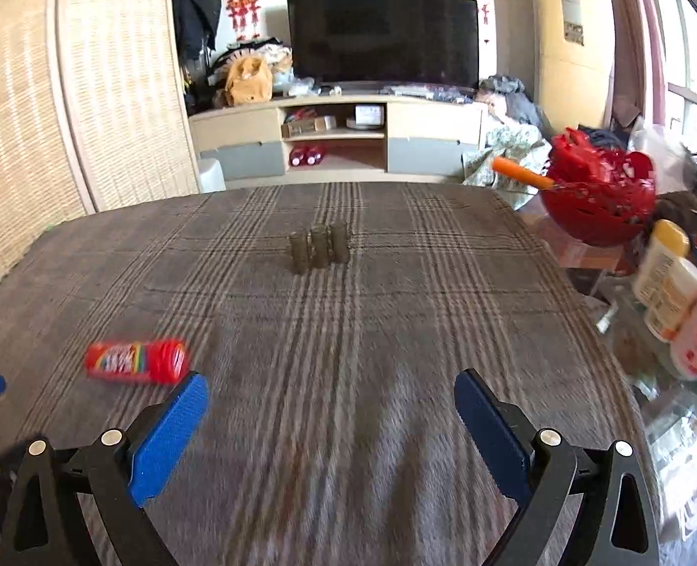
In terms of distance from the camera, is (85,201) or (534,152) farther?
(534,152)

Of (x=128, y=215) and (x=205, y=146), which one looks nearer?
(x=128, y=215)

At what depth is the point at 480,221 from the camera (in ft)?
1.212

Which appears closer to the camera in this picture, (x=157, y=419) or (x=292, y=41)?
(x=157, y=419)

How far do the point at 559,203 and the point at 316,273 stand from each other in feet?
1.079

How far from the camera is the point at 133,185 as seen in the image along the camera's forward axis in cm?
73.5

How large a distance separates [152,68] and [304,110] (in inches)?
32.10

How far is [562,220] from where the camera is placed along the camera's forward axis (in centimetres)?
34.1

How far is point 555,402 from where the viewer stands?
169 millimetres

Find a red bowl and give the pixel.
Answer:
(598, 201)

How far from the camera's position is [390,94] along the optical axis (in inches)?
48.00

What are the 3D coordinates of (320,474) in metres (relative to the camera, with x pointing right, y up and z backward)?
(-0.014, -0.106, -0.146)

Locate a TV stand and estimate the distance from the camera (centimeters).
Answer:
(329, 137), 136.1 centimeters

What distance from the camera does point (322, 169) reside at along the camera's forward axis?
1.448 metres

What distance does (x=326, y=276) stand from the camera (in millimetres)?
286

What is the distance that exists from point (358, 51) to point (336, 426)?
1799mm

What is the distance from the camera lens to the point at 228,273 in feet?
0.968

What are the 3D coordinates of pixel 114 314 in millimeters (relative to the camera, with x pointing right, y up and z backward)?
(-241, -31, -249)

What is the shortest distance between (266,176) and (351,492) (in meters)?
1.536
